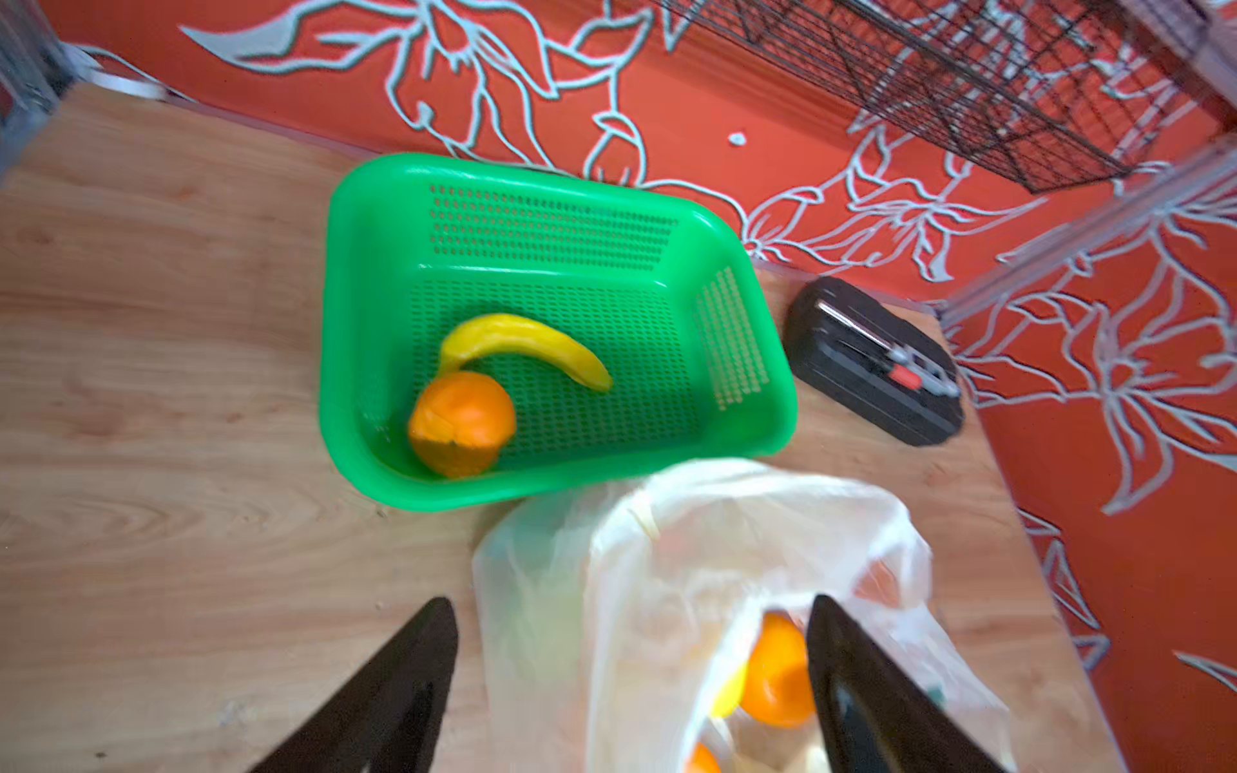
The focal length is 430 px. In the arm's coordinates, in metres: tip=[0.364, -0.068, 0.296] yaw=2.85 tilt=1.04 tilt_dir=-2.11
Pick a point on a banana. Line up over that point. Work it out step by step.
Banana: at (523, 342)
Going straight down, the gripper lands at: (483, 635)
Offset right in the image ~ 0.002 m
Offset up in the image ~ 0.216 m
Image right, in the arm's axes = (cos(yaw), sin(yaw)) = (cos(2.85), sin(2.85)) = (-0.958, 0.287)
Image up, in the arm's axes = (-sin(yaw), cos(yaw)) = (-0.287, -0.958)
Move = offset right * image right + offset up * image up = 0.002 * (-0.958, 0.287) + 0.216 * (-0.287, -0.958) = (-0.064, -0.206) m
Goal = tip + move = (0.364, -0.068) + (-0.064, -0.206) = (0.300, -0.274) m
Distance to move = sqrt((-0.064)**2 + (-0.206)**2) = 0.216 m
Lined up already (within 0.02 m)? 0.216 >= 0.02, so no
